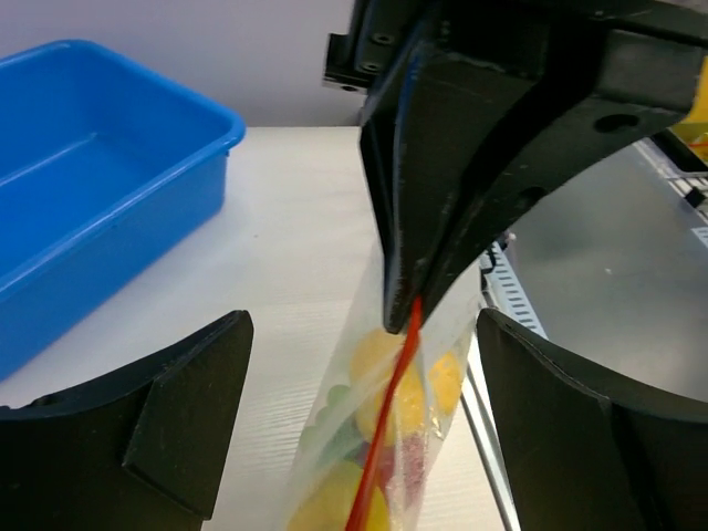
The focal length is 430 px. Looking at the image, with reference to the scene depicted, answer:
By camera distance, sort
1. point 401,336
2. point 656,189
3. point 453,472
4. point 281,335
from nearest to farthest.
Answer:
1. point 401,336
2. point 453,472
3. point 281,335
4. point 656,189

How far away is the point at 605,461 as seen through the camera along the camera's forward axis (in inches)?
2.59

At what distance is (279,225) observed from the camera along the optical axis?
571mm

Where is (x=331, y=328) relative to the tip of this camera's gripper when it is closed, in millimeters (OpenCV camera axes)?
(-33, 50, 336)

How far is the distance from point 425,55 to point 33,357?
1.612ft

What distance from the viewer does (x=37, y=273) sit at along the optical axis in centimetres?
34.3

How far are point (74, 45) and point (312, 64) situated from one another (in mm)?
323

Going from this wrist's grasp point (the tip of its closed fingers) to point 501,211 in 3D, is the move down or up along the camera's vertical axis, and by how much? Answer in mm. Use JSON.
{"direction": "up", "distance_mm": 35}

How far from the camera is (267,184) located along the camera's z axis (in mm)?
618

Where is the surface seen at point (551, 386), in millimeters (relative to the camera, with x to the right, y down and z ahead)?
(41, 25, 91)

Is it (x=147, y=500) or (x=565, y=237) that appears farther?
(x=565, y=237)

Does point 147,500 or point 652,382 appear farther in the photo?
point 652,382

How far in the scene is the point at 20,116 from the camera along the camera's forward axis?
539 mm

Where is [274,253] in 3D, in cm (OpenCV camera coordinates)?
(-10.6, -1.5, 54.0)

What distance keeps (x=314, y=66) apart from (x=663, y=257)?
60.2cm

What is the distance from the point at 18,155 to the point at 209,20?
312 millimetres

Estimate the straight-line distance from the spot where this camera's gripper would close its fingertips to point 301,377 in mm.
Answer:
315

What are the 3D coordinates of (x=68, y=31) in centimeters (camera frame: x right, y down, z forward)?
(-39.6, -31.8, 58.0)

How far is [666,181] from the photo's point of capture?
0.744m

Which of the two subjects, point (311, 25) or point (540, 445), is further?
point (311, 25)

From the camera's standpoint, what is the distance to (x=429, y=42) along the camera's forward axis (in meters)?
0.076

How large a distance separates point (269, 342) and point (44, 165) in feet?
1.356

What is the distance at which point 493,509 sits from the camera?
38.9 centimetres

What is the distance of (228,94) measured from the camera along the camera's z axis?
693mm

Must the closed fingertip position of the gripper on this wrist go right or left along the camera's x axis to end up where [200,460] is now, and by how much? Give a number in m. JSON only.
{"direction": "left", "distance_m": 0.038}

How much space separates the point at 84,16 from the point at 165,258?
35.5 cm

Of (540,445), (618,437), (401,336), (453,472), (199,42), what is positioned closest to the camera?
(618,437)
